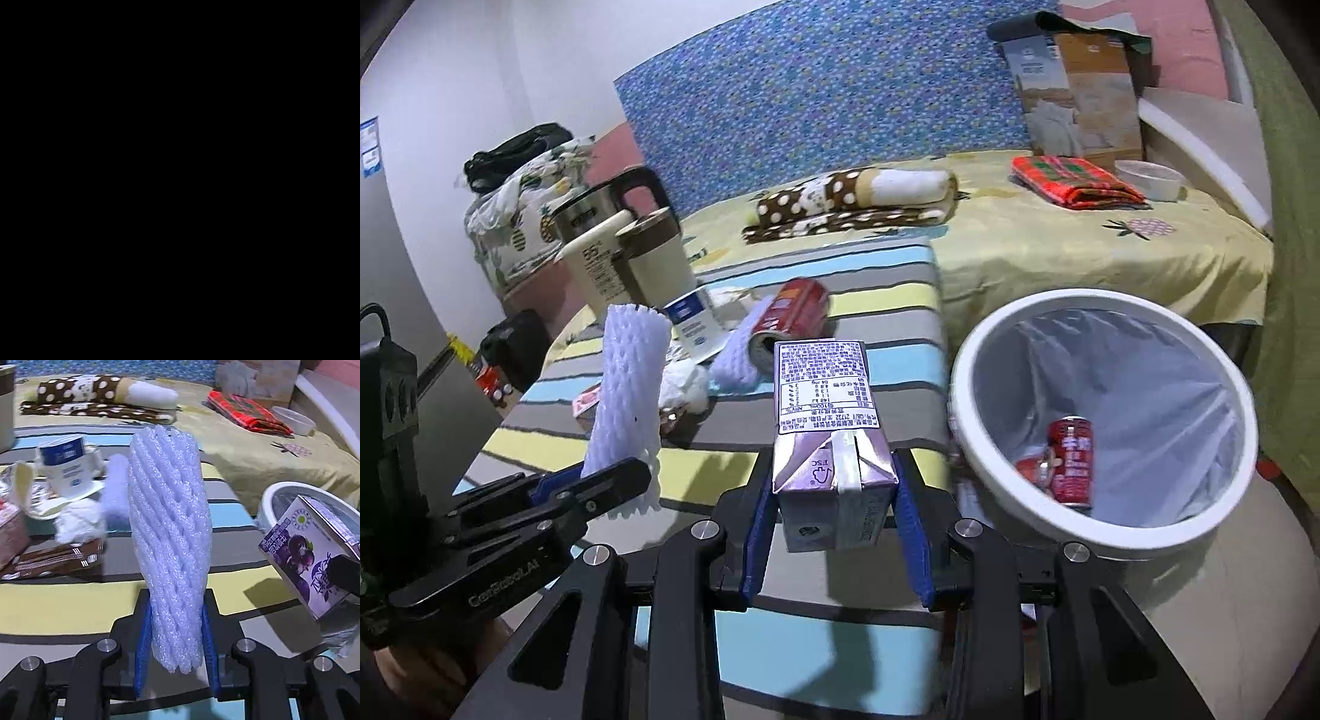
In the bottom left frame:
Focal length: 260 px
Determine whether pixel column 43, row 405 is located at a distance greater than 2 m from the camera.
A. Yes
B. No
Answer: B
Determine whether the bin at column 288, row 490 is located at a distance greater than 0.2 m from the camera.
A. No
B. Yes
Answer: B
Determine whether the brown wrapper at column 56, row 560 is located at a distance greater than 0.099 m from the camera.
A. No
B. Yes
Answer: B
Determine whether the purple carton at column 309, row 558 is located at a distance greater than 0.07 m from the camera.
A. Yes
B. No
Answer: A
